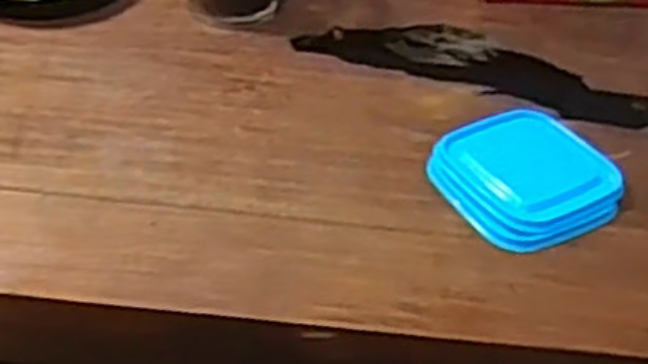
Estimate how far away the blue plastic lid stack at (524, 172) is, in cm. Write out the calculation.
Edge pixels: (427, 178), (625, 178)
Real size ≈ 12.4 cm
Size in pixels = 625 − 427 = 198 px
Focal length ≈ 960 px
Depth = focal length × real size ÷ size in pixels = 960 × 12.4 ÷ 198 = 60.1 cm
